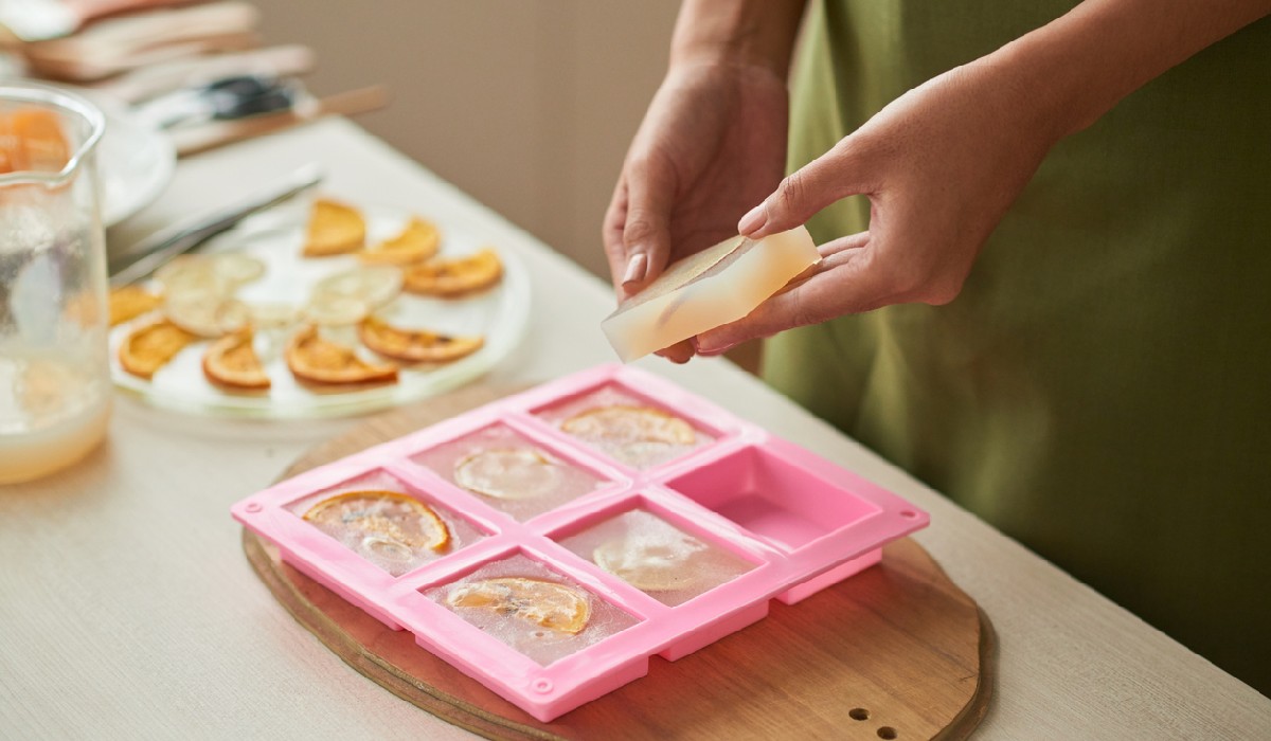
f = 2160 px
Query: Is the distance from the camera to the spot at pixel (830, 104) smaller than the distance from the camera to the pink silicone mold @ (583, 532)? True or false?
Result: False
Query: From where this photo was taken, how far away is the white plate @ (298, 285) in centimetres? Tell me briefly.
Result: The depth of the white plate @ (298, 285) is 109.7 centimetres.
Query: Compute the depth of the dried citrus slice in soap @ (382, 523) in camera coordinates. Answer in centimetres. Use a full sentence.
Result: Along the camera's viewing axis, the dried citrus slice in soap @ (382, 523) is 86.3 centimetres out.
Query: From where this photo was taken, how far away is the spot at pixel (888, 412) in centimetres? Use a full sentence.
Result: Seen from the camera, the spot at pixel (888, 412) lies at a depth of 105.5 centimetres.
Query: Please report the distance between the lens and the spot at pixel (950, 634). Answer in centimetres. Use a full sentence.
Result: The picture puts the spot at pixel (950, 634) at a depth of 83.5 centimetres.
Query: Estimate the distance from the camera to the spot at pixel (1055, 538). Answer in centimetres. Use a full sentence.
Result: Measured from the camera, the spot at pixel (1055, 538) is 99.6 centimetres away.
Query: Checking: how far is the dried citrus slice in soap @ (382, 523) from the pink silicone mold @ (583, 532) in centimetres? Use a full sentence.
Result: The vector from the dried citrus slice in soap @ (382, 523) to the pink silicone mold @ (583, 532) has a length of 8.0 centimetres.
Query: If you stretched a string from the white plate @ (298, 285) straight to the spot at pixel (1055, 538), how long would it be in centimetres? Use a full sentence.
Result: The white plate @ (298, 285) and the spot at pixel (1055, 538) sit about 39.7 centimetres from each other.
